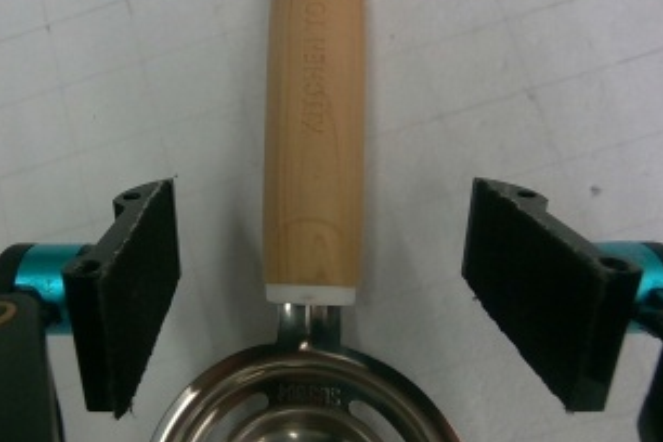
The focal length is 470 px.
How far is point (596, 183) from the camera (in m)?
0.113
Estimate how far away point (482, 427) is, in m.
0.109
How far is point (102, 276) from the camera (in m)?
0.064
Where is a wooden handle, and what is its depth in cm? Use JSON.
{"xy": [315, 66], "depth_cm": 10.5}
